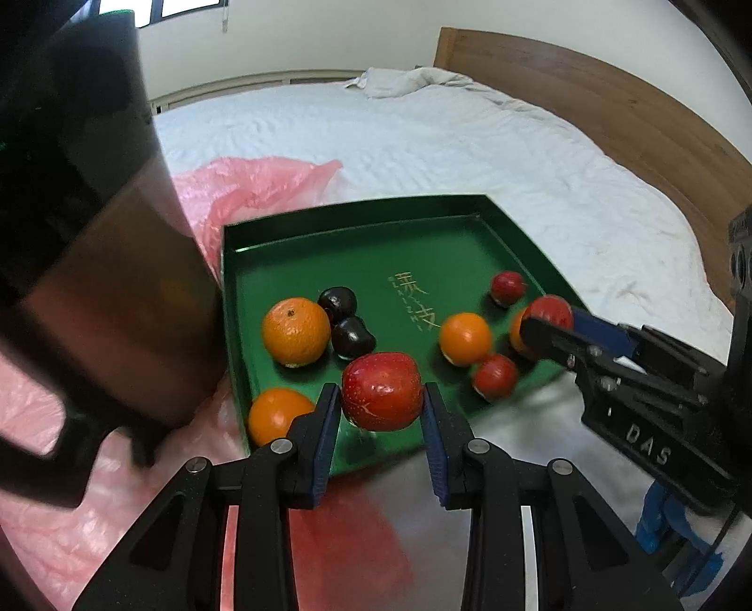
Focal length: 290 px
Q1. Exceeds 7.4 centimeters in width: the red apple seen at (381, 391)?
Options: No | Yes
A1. No

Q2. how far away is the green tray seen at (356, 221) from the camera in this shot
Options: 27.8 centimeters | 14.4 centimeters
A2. 27.8 centimeters

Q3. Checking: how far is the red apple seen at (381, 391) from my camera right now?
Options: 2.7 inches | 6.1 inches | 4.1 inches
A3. 4.1 inches

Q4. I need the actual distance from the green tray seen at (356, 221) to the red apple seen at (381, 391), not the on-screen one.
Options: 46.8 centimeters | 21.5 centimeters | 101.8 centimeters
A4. 21.5 centimeters

